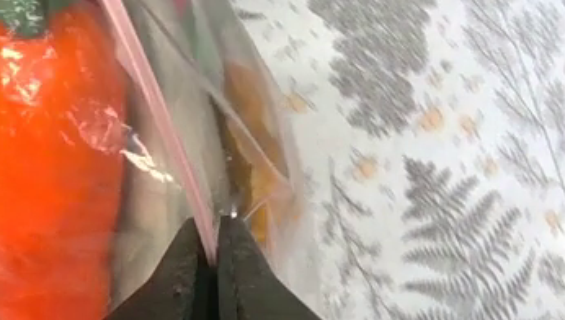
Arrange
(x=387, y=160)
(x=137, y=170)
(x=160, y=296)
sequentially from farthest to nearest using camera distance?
1. (x=387, y=160)
2. (x=137, y=170)
3. (x=160, y=296)

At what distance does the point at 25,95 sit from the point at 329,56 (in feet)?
1.051

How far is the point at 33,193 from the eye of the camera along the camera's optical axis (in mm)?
158

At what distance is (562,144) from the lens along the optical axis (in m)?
0.506

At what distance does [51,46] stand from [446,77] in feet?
1.222

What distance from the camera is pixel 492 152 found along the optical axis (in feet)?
1.598

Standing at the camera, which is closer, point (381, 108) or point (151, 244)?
point (151, 244)

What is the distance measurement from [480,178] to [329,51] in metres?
0.133

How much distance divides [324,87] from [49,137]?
12.20 inches

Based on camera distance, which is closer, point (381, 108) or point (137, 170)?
point (137, 170)

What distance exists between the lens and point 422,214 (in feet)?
1.526

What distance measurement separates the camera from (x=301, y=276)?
433 millimetres

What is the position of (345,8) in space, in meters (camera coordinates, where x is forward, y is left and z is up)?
(0.461, -0.040, 0.098)

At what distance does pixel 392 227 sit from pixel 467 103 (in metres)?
0.101

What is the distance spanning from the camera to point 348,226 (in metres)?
0.447

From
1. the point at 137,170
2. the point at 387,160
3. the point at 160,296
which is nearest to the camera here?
the point at 160,296

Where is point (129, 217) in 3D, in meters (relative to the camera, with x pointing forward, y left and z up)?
(0.162, 0.036, -0.013)

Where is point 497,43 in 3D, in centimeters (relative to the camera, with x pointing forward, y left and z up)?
(49.7, -14.6, 8.0)

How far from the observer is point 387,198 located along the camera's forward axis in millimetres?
458

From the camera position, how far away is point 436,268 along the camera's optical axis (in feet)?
1.525

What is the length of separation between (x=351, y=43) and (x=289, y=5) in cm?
4.7

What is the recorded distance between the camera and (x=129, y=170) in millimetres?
158

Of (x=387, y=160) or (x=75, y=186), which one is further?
(x=387, y=160)
